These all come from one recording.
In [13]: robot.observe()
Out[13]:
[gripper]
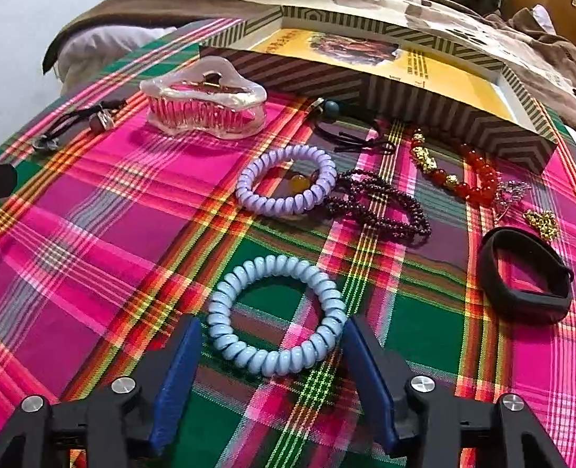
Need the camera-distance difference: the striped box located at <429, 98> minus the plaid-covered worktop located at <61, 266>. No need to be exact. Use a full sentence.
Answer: The depth of the striped box located at <429, 98> exceeds that of the plaid-covered worktop located at <61, 266> by 79mm.
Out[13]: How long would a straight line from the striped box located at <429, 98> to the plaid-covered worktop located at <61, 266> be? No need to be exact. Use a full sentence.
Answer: The segment joining the striped box located at <429, 98> and the plaid-covered worktop located at <61, 266> has a length of 266mm.
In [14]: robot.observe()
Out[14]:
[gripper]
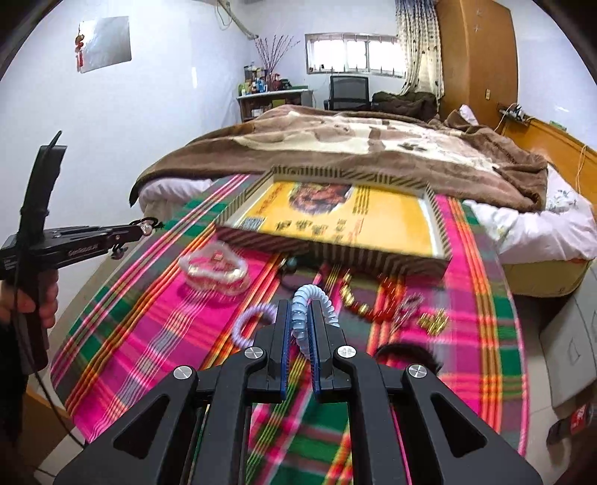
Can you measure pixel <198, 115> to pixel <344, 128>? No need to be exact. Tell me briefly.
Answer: Pixel <198, 115> and pixel <344, 128> sit about 1371mm from each other.
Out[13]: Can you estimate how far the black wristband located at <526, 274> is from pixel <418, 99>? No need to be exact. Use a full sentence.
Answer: The segment joining pixel <418, 99> and the black wristband located at <526, 274> has a length of 148mm.
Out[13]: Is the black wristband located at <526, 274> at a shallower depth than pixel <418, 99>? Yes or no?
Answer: yes
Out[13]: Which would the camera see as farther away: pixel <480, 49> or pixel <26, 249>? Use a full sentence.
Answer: Between pixel <480, 49> and pixel <26, 249>, the object deeper in the scene is pixel <480, 49>.
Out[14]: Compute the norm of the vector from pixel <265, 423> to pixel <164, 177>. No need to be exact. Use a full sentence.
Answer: The segment joining pixel <265, 423> and pixel <164, 177> has a length of 736mm.
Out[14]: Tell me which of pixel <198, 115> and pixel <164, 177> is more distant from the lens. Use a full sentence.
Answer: Of pixel <198, 115> and pixel <164, 177>, the camera is farther from pixel <198, 115>.
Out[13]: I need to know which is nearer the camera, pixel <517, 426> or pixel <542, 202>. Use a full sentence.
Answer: Comparing pixel <517, 426> and pixel <542, 202>, the smaller distance from the camera belongs to pixel <517, 426>.
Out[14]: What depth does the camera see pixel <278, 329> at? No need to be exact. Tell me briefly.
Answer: Along the camera's viewing axis, pixel <278, 329> is 89mm out.
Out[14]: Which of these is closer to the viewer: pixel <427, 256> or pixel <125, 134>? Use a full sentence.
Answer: For pixel <427, 256> versus pixel <125, 134>, closer to the camera is pixel <427, 256>.
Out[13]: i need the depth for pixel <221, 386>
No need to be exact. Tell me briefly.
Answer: Pixel <221, 386> lies at roughly 110mm from the camera.
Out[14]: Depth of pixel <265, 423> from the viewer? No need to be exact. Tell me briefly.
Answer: The camera is separated from pixel <265, 423> by 148mm.
